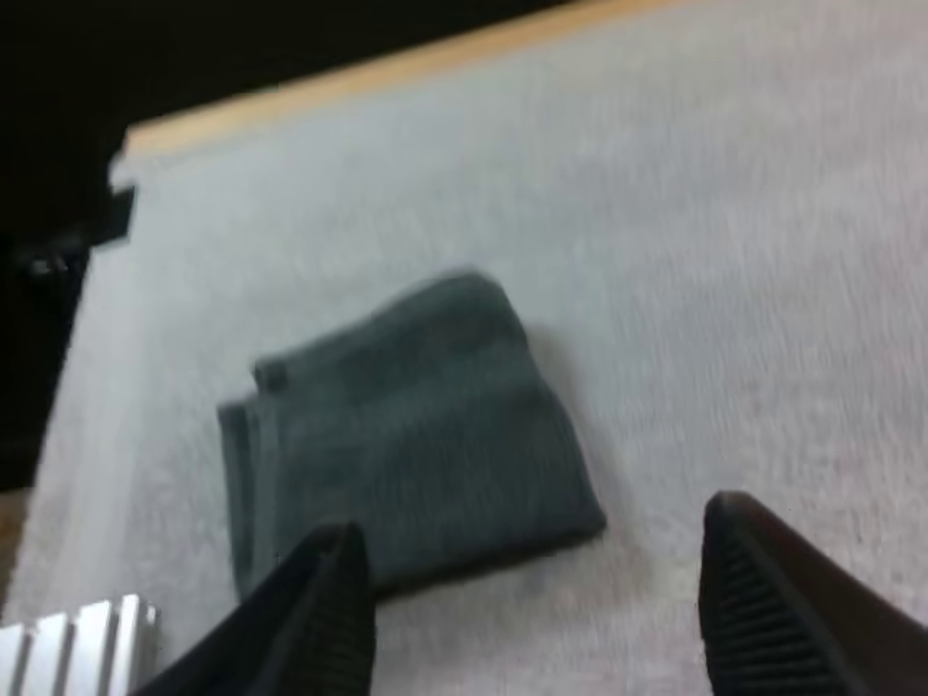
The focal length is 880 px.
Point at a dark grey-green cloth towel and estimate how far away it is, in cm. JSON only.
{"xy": [416, 427], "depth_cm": 37.4}
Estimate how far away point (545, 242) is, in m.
0.477
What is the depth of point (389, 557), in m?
0.331
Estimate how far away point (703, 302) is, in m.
0.418
